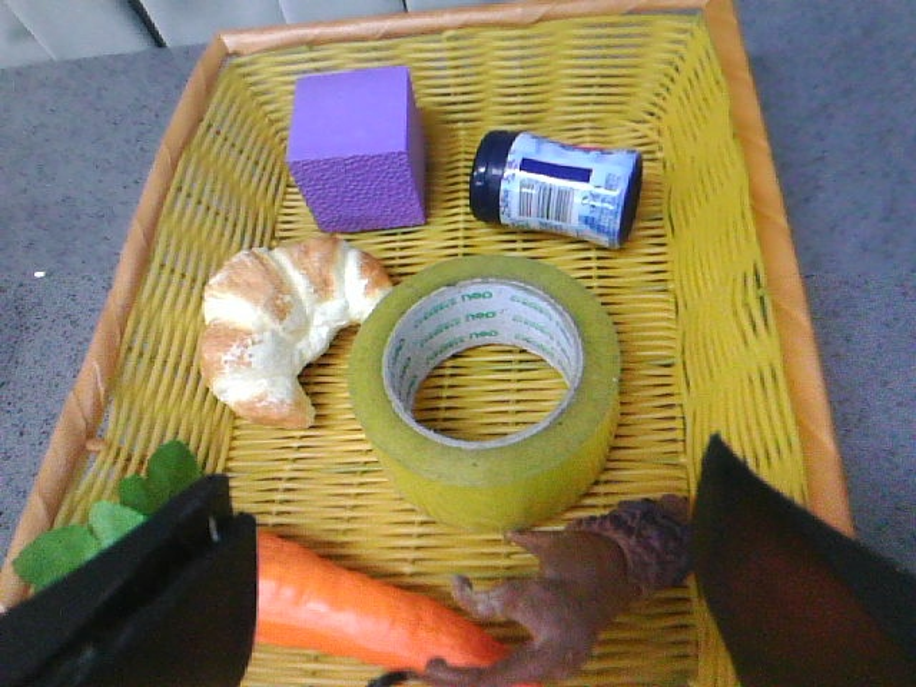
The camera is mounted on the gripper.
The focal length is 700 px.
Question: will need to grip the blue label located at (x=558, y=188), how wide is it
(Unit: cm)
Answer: roughly 4.0 centimetres

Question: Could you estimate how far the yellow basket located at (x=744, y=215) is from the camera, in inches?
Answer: roughly 11.5 inches

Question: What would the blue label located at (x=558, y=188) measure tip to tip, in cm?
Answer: roughly 5.8 centimetres

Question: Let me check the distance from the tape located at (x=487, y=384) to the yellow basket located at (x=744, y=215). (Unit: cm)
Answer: roughly 13.6 centimetres

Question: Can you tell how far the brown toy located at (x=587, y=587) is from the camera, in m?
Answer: roughly 0.242 metres

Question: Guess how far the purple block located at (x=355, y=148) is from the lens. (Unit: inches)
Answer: roughly 13.2 inches

